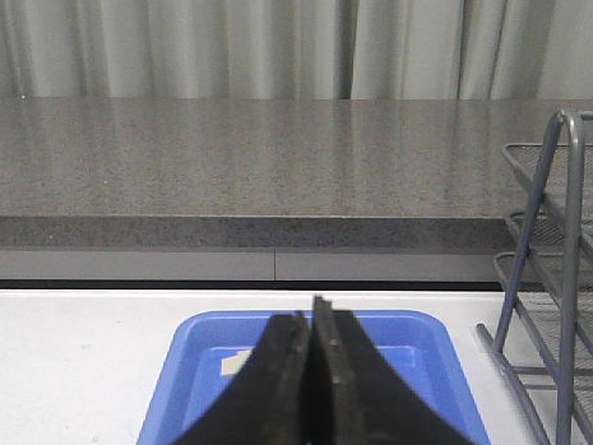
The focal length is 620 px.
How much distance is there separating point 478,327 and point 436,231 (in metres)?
0.12

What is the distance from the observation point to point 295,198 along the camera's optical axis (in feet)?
2.51

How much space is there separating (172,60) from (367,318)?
2.807 feet

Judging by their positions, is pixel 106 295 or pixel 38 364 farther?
pixel 106 295

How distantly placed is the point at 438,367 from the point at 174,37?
941mm

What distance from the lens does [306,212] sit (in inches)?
28.39

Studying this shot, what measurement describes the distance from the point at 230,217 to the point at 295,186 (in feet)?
0.40

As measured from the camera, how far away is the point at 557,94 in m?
1.30

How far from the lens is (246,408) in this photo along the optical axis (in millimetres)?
85

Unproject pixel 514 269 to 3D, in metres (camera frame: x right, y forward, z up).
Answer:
(0.190, 0.544, -0.041)

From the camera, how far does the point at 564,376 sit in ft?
1.43

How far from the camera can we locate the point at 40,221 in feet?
2.36

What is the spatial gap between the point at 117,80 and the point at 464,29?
0.71 metres

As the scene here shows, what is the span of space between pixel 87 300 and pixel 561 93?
1.03 metres

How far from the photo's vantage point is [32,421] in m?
0.55

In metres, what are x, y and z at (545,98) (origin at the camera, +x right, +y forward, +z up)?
(0.517, 1.290, 0.257)

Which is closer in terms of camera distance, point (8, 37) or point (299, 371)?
point (299, 371)

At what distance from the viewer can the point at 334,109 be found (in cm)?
121.6

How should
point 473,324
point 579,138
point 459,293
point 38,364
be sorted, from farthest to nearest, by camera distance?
point 459,293 > point 473,324 > point 38,364 > point 579,138

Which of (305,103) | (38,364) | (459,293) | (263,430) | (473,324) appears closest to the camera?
(263,430)

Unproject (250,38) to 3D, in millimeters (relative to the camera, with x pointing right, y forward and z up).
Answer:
(-92, 1248, 368)

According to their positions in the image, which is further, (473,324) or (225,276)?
(225,276)

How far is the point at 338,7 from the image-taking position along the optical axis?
3.974ft
